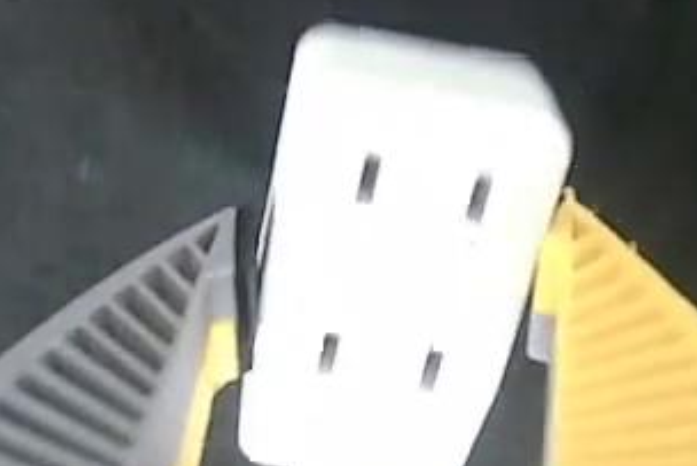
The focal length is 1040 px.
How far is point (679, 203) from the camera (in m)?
0.129
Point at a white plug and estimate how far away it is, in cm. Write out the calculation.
Position in the image: (423, 150)
Edge pixels: (263, 249), (525, 295)
Span in the image = sqrt((525 - 263)^2 + (295 - 249)^2) = 266 px
Actual span ≈ 2.9 cm
Depth = focal length * actual span / span in the image = 1040 * 2.9 / 266 = 11.3 cm
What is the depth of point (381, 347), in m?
0.116
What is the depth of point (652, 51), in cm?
12.3
